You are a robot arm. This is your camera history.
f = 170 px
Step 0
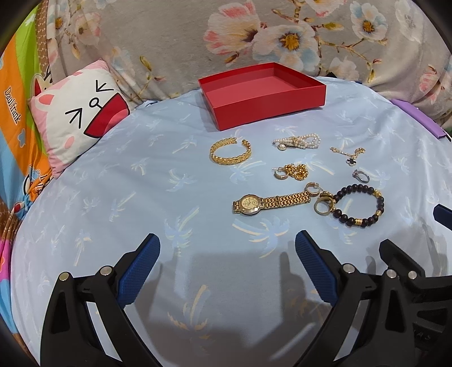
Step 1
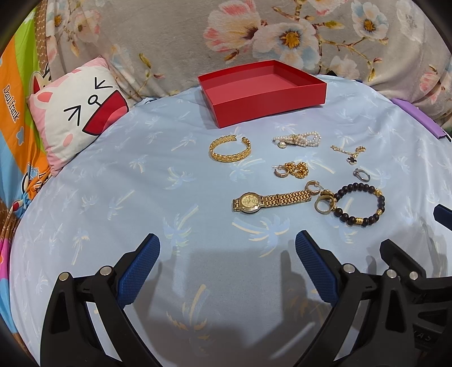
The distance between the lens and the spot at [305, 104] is 295 mm.
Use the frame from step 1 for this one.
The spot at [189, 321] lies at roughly 97 mm from the camera.
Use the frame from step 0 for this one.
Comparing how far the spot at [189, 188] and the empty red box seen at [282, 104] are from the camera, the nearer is the spot at [189, 188].
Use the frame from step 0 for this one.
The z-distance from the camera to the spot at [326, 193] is 155 mm.
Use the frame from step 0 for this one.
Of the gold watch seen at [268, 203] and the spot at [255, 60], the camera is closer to the gold watch seen at [268, 203].
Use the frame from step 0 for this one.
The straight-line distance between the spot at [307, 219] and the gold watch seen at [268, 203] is 42 mm.
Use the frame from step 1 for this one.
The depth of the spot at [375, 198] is 142 mm.
